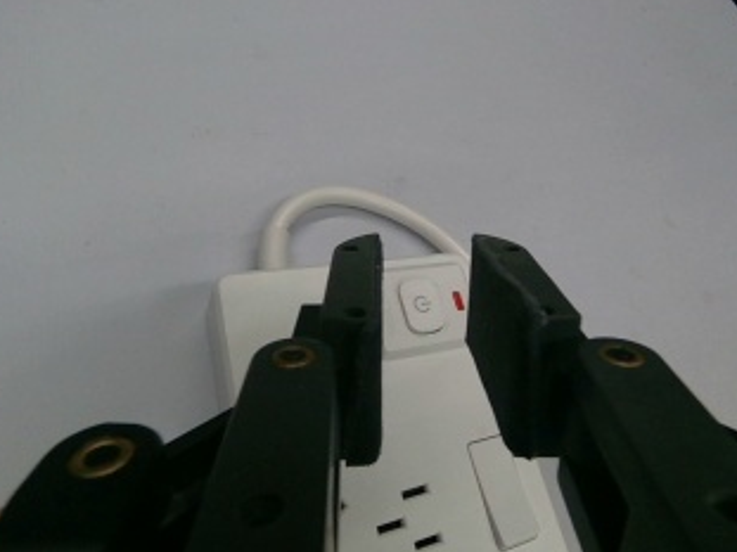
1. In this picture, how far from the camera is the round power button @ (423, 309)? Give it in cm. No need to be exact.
16
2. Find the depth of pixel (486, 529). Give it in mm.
139
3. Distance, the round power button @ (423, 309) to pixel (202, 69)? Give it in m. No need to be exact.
0.13
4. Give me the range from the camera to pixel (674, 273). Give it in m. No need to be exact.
0.24
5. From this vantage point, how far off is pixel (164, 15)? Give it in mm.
215
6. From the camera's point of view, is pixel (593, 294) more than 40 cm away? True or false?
false
